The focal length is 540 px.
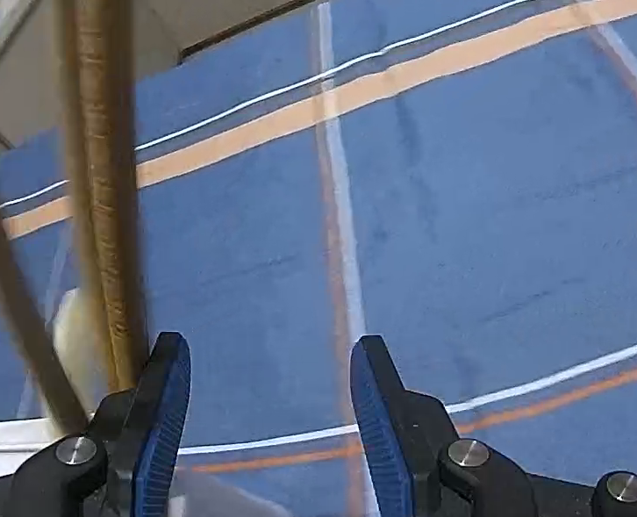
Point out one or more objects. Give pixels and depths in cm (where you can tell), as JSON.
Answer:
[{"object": "wooden handles", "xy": [106, 173], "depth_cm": 8.3}, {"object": "spoon", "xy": [75, 331]}]

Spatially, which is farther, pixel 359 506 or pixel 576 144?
pixel 576 144

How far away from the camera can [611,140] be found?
0.774ft

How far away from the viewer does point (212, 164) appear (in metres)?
0.349

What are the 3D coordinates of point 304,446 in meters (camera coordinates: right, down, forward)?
(-0.005, 0.081, 0.223)

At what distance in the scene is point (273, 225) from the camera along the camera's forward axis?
0.981 ft

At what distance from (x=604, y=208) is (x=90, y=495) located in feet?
0.754

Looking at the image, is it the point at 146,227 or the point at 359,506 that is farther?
the point at 146,227

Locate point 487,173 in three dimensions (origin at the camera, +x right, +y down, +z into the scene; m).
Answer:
(0.085, -0.041, 0.259)

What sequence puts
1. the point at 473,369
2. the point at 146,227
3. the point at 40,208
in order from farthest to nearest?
the point at 40,208 > the point at 146,227 > the point at 473,369

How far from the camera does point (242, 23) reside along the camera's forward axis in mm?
1998

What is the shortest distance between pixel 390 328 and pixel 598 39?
21.0 cm

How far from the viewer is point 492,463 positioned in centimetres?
7.8

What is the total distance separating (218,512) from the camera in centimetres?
14.5

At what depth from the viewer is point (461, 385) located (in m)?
0.210

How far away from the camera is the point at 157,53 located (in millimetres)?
1872

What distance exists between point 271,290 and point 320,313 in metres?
0.033

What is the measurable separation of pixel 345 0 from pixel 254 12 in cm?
176.6
